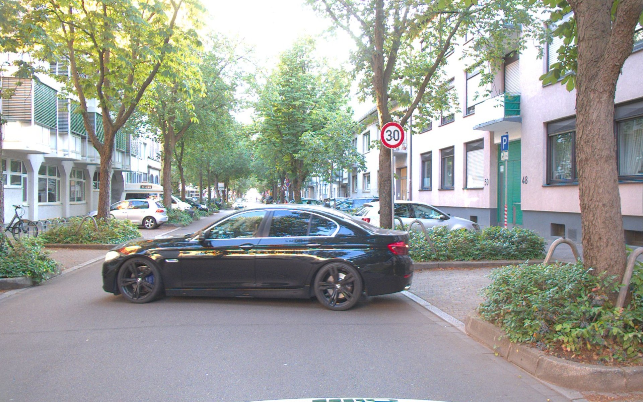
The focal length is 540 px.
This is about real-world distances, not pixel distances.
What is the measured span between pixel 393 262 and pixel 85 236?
12.6 meters

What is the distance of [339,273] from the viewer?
7.73 metres

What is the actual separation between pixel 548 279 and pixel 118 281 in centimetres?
590

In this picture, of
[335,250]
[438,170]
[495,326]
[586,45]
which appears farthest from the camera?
[438,170]

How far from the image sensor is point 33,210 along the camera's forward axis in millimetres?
26501

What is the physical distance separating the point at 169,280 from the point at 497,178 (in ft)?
52.9

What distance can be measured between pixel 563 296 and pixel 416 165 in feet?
84.8

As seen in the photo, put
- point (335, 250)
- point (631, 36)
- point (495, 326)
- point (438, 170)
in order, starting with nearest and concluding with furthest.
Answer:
point (631, 36)
point (495, 326)
point (335, 250)
point (438, 170)

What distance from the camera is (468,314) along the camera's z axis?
7314 mm

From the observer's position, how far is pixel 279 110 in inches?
1501

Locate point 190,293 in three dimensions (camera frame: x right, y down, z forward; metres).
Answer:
(-1.99, 1.34, 7.91)

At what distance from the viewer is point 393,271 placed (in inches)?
300

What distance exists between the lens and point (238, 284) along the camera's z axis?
772 cm

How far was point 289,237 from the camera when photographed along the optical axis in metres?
7.79

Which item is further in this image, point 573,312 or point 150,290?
point 150,290

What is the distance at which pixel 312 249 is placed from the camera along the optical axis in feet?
25.3

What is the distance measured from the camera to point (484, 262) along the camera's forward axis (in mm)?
12017

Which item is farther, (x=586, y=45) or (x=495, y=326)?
(x=495, y=326)

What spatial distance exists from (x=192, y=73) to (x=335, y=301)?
15.0m

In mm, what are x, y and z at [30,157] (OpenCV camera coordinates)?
(-14212, -1827, 25955)

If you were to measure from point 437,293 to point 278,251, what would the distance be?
293cm

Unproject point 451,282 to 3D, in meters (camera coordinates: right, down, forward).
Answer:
(2.32, 1.51, 10.07)

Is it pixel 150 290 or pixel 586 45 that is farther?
pixel 150 290
